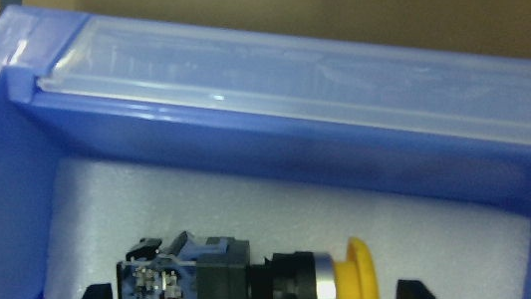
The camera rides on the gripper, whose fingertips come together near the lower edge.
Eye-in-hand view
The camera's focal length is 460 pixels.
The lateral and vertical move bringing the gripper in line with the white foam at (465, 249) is 78 mm to the right and 12 mm up.
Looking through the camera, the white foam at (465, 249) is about 167 mm away.
